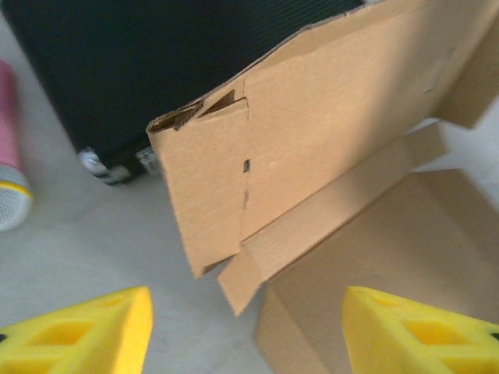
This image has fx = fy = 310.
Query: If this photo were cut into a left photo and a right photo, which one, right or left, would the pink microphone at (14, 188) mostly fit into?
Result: Left
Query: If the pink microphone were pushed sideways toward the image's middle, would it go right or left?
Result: Right
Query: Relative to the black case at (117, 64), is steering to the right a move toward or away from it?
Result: Away from
